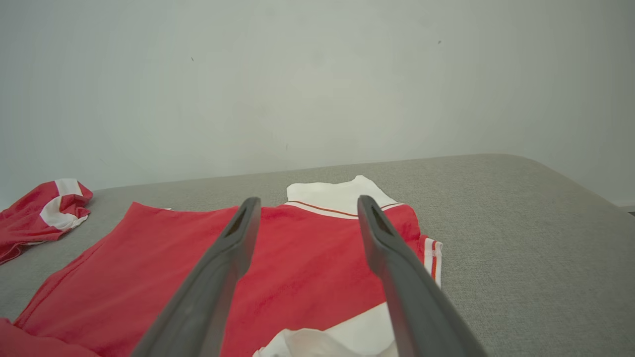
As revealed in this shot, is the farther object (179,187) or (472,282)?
(179,187)

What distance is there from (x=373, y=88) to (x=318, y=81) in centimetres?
13.5

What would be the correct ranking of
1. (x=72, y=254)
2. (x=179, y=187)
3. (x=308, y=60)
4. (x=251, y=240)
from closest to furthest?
1. (x=251, y=240)
2. (x=72, y=254)
3. (x=179, y=187)
4. (x=308, y=60)

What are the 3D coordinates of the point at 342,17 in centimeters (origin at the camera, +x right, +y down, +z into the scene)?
(5.2, -39.0, 52.1)

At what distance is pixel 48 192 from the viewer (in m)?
0.459

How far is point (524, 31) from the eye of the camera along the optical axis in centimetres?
50.2

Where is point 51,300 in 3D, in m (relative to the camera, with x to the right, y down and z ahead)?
(-0.299, 0.118, 0.254)

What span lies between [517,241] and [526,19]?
0.546 meters

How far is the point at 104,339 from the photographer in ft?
0.682

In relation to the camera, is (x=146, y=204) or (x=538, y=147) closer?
(x=146, y=204)

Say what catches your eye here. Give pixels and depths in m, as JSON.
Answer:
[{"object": "garment", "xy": [298, 268], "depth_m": 0.248}]

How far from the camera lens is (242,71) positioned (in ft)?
1.918

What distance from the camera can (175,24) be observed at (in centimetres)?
54.8

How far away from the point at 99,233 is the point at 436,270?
0.460 metres

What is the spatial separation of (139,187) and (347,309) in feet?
1.738

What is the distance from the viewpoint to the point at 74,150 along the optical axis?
71.8 cm

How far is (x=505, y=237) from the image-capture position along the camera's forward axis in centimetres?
25.1

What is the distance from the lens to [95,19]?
0.554 metres
